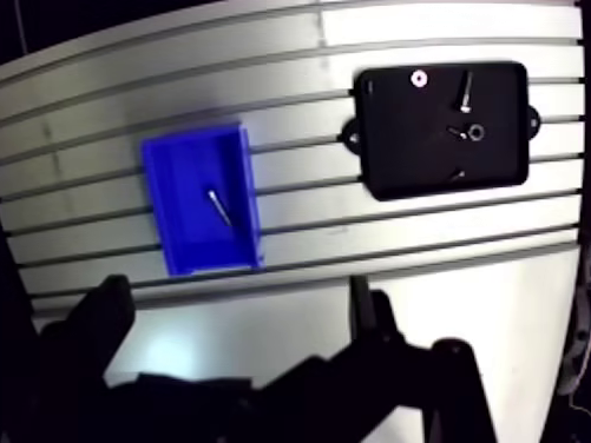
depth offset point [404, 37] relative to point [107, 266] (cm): -10.2
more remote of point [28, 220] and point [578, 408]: point [578, 408]
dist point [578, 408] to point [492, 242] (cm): 208.2
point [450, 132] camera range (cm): 49.2
